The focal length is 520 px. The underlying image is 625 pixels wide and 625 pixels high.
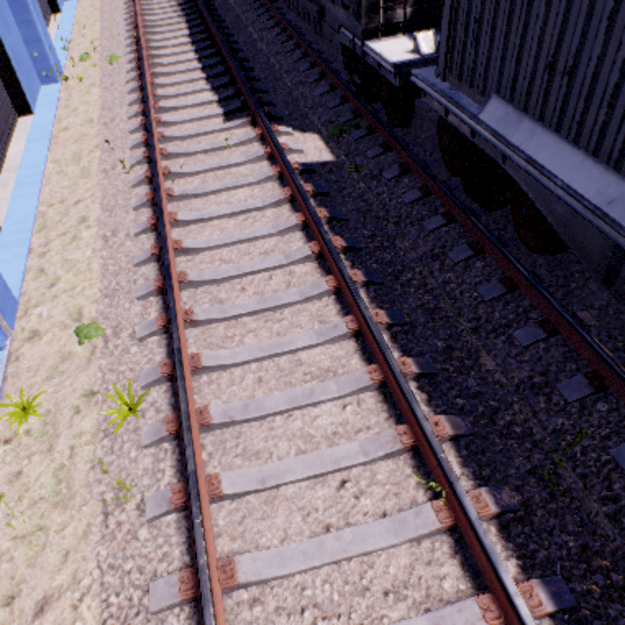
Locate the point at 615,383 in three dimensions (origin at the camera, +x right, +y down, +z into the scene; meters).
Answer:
(2.85, 0.68, 5.13)

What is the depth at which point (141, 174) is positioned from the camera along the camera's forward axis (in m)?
8.91

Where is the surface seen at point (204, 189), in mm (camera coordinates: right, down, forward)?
(-1780, -1982, 8484)

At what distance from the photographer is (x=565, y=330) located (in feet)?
18.6

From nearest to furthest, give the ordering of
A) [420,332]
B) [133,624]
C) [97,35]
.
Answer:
1. [133,624]
2. [420,332]
3. [97,35]

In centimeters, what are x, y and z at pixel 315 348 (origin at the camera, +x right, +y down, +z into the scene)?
(2, 41, 584)

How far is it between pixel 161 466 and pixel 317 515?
155 cm

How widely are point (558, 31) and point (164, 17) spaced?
15216mm

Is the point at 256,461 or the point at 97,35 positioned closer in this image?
the point at 256,461

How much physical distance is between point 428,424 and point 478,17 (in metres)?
4.64

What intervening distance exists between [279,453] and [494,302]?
3126 millimetres

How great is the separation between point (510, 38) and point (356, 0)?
11.5 feet

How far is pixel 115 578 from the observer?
415 cm

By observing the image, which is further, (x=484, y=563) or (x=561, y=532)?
(x=561, y=532)

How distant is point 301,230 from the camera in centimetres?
756

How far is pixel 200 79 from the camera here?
12.4m

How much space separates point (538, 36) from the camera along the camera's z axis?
5.30 meters

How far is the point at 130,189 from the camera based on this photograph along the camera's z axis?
886 cm

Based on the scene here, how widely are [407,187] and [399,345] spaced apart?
3.36m

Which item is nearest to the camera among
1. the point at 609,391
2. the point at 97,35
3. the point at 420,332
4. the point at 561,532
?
the point at 561,532

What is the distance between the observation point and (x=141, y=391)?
5.56 meters

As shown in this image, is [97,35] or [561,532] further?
[97,35]

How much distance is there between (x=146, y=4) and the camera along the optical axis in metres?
18.2
